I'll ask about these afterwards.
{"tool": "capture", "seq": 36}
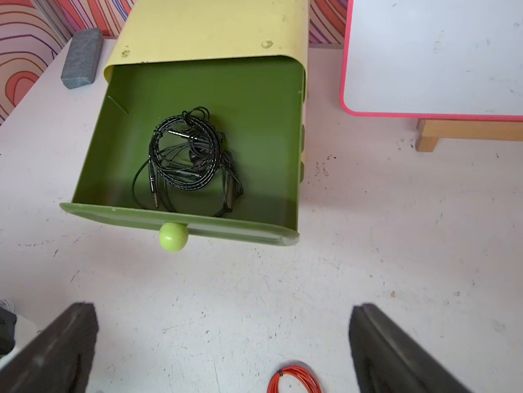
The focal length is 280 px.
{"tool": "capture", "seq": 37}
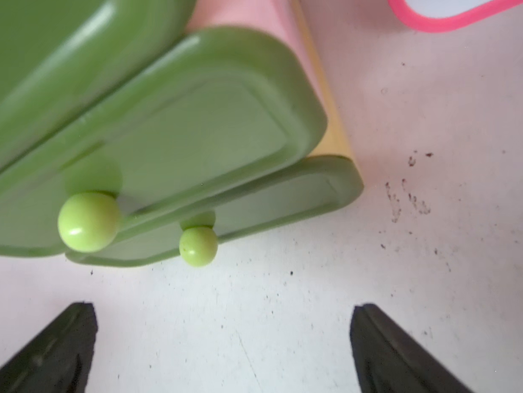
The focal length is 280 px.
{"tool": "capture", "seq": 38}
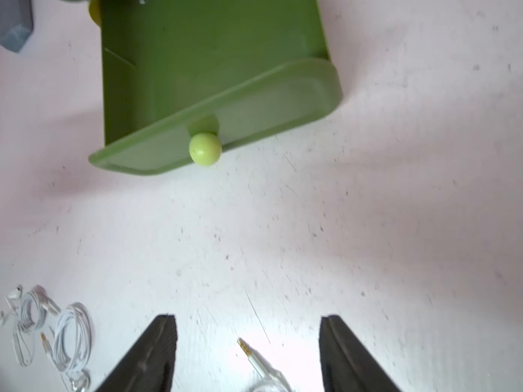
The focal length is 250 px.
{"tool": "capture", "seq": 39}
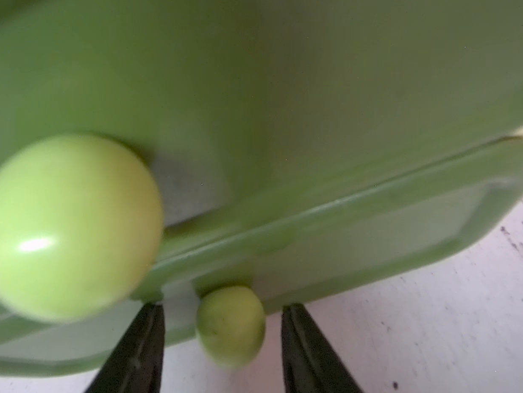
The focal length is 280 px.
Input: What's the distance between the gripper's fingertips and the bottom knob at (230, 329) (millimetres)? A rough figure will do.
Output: 6 millimeters
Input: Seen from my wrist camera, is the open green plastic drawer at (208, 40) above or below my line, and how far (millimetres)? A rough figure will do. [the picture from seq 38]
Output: Up by 97 millimeters
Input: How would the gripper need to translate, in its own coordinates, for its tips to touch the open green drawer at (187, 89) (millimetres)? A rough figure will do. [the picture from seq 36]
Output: Left by 48 millimeters, up by 8 millimeters, forward by 261 millimeters
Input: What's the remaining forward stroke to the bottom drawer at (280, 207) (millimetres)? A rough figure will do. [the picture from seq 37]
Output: 73 millimeters
